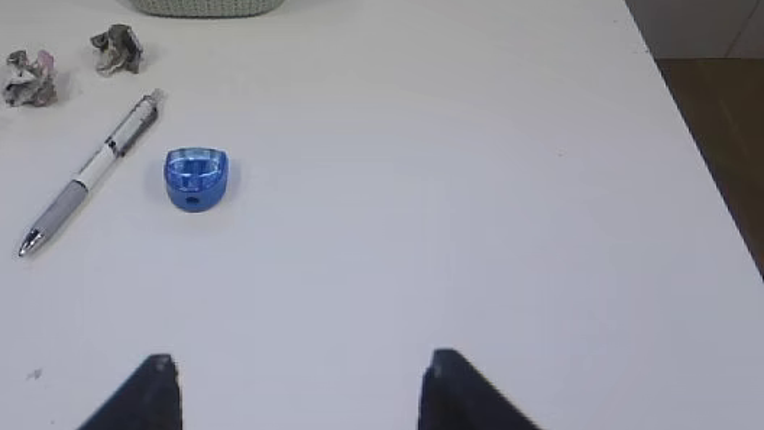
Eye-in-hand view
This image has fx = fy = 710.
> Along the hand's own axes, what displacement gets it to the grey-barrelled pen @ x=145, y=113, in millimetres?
left 92, down 54, forward 355
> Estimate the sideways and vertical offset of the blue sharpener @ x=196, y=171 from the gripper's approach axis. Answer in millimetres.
left 55, down 75
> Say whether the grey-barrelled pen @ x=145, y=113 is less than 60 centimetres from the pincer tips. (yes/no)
Yes.
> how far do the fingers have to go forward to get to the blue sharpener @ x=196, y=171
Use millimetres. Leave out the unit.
302
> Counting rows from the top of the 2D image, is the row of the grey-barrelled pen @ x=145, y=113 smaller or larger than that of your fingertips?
Smaller.
